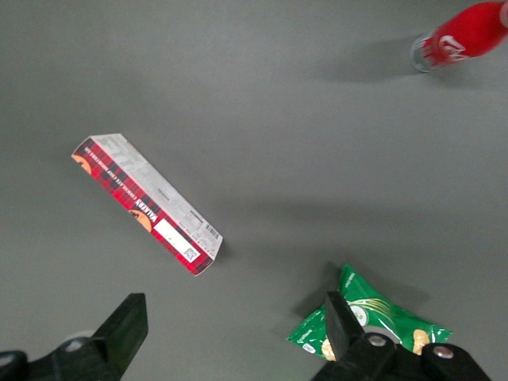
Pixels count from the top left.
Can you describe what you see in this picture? A red and white box, a green snack bag and a red bottle lie on a plain grey surface, with my black gripper fingers at the bottom edge.
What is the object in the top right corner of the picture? A red bottle
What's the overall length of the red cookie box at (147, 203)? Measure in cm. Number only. 24
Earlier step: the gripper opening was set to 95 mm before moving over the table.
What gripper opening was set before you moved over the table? 95 mm
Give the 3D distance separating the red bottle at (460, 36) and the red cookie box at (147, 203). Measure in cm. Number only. 42
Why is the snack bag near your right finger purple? The snack bag is green, not purple.
